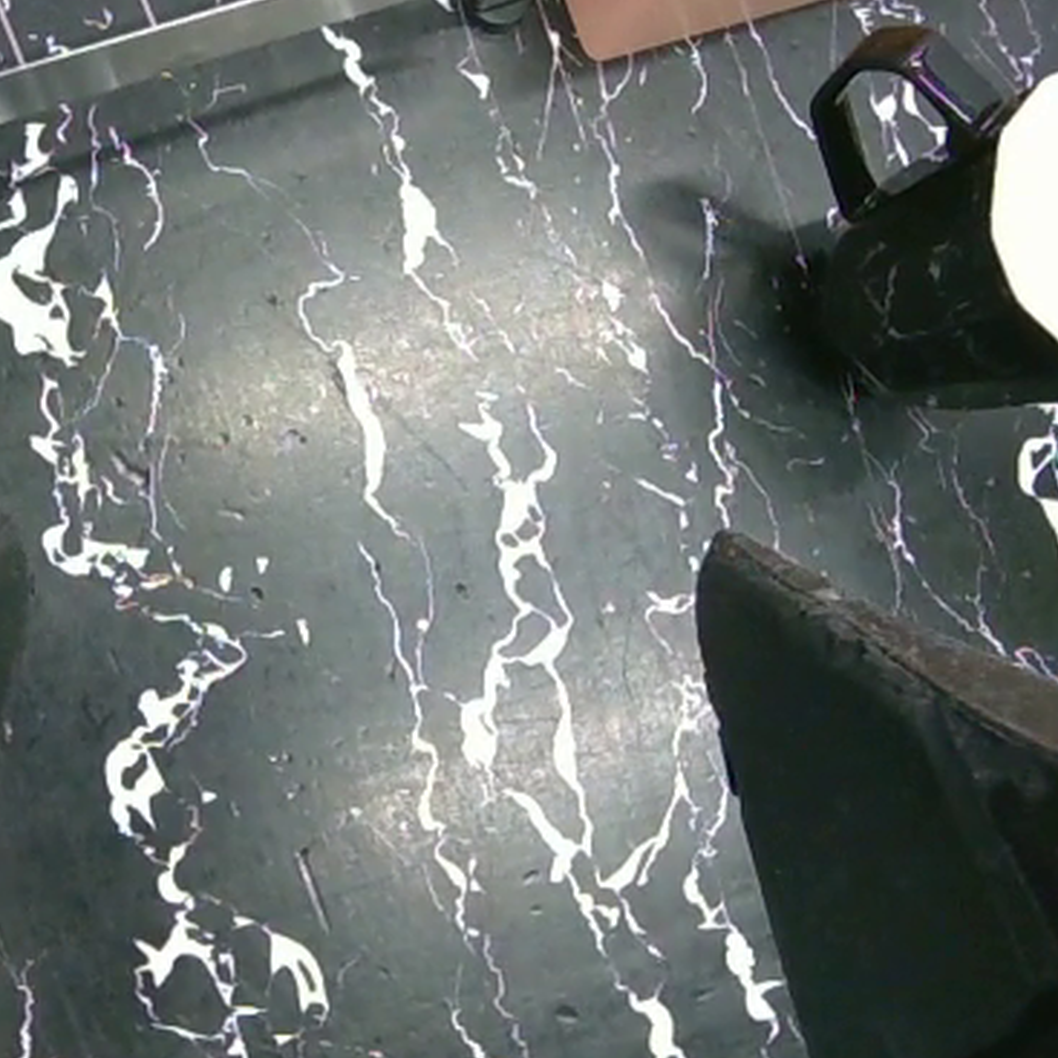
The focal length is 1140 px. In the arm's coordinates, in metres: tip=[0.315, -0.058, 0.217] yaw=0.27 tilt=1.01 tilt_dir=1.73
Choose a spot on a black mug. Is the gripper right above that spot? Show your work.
Black mug: at (921, 309)
Going straight down, the gripper lands at: (256, 557)
Offset right in the image ≈ 0.176 m
Offset up in the image ≈ 0.067 m
Image right, in the arm's axes = (cos(yaw), sin(yaw)) = (cos(0.27), sin(0.27)) = (0.964, 0.267)
Image up, in the arm's axes = (-sin(yaw), cos(yaw)) = (-0.267, 0.964)
Move = offset right * image right + offset up * image up = 0.176 * (0.964, 0.267) + 0.067 * (-0.267, 0.964) = (0.152, 0.112) m
Target = tip + move = (0.315, -0.058) + (0.152, 0.112) = (0.467, 0.054) m
Distance to move = sqrt(0.152^2 + 0.112^2) = 0.189 m
Lined up (within 0.02 m)? 0.189 >= 0.02, so no
